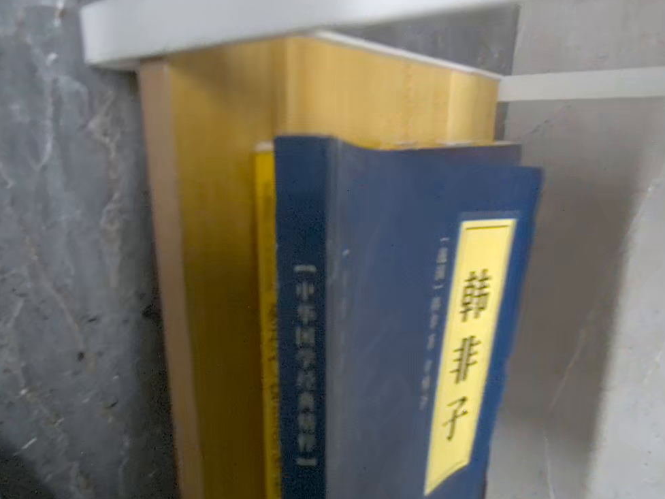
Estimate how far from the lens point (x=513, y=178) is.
approximately 15.6 centimetres
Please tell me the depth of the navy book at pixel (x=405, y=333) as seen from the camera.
approximately 12.5 centimetres
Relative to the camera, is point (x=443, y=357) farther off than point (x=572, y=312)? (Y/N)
N
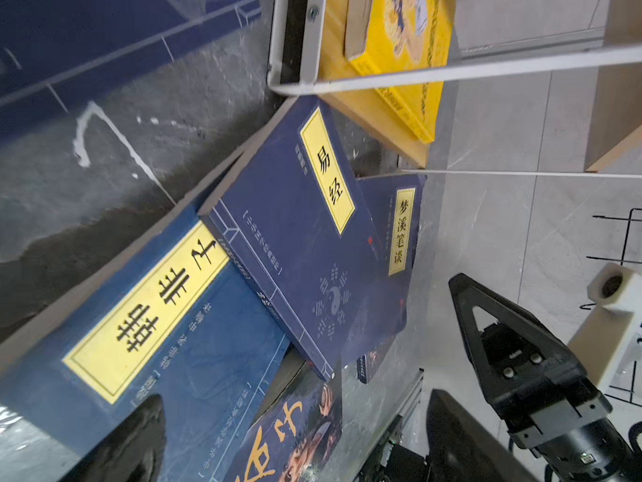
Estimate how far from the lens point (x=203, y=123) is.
approximately 15.9 centimetres
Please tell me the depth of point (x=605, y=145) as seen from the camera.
approximately 27.8 centimetres
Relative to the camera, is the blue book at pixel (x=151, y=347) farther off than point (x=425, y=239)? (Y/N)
N
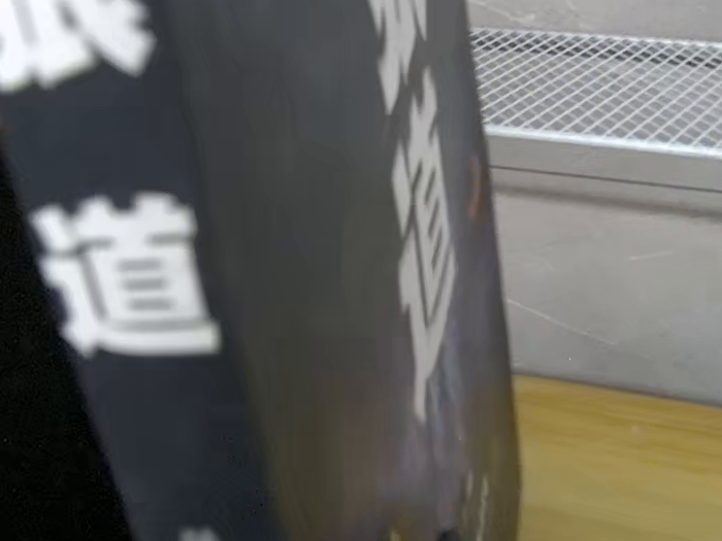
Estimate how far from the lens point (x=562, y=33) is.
approximately 35.5 centimetres
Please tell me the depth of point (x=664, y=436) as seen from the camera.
approximately 25.3 centimetres
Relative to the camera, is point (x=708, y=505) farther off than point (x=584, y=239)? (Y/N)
N
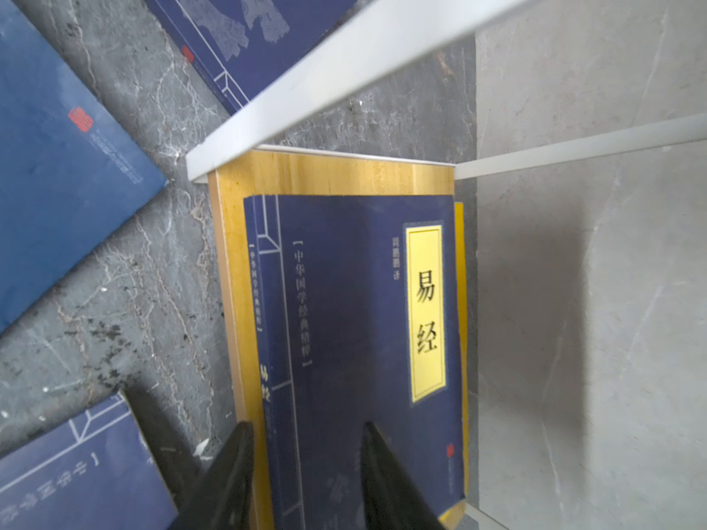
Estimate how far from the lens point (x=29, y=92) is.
approximately 8.6 centimetres
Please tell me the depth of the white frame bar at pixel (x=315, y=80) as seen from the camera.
approximately 6.4 centimetres
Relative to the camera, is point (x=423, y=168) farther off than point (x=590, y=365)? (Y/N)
N
